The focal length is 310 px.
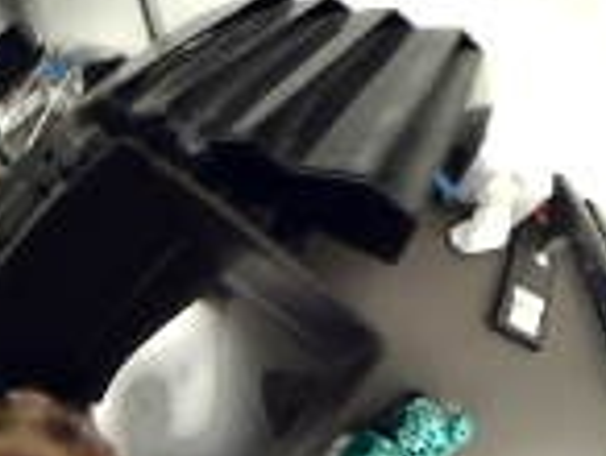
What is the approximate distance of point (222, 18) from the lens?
0.41 meters

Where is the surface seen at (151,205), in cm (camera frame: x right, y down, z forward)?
(-13.3, -2.1, 26.4)

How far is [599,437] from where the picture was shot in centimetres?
26.8

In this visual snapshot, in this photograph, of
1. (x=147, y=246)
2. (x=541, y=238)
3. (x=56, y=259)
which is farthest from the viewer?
(x=541, y=238)

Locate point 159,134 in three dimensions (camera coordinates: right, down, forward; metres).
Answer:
(-0.151, -0.098, 0.312)

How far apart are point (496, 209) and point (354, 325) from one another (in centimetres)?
33.5

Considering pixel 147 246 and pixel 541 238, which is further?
pixel 541 238

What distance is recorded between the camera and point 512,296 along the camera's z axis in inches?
14.25

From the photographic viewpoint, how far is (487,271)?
411 millimetres

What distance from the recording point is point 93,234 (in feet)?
0.76

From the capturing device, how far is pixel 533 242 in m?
0.41

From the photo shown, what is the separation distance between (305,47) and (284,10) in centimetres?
15.1

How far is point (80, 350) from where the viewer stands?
0.27m

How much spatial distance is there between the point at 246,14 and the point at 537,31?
0.43 metres

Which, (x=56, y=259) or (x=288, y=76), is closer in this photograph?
(x=56, y=259)

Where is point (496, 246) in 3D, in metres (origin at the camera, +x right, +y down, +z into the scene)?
(0.275, 0.024, 0.396)

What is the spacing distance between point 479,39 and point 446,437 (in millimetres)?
517

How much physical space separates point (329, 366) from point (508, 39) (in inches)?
19.28

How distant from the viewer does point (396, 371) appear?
1.135 feet

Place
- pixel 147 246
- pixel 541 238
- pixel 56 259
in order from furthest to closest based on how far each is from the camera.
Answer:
pixel 541 238, pixel 147 246, pixel 56 259

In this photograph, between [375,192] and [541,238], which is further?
[541,238]

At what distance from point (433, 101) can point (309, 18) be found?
0.27m

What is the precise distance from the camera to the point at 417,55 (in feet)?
1.09
